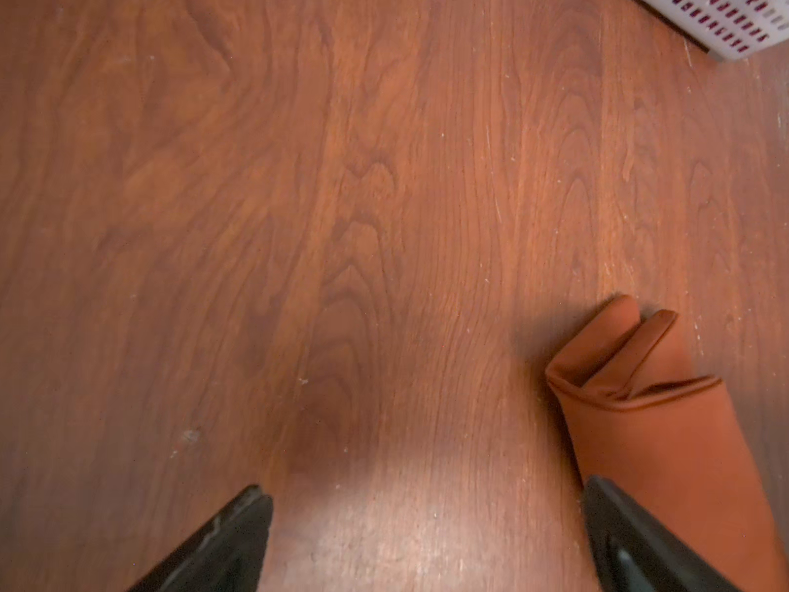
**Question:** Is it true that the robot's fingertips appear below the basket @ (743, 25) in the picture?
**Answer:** Yep

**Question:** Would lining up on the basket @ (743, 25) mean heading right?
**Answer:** Yep

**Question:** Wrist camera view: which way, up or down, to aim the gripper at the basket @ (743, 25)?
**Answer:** Up

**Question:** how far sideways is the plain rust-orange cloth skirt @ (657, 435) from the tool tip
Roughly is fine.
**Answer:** Right by 11 centimetres

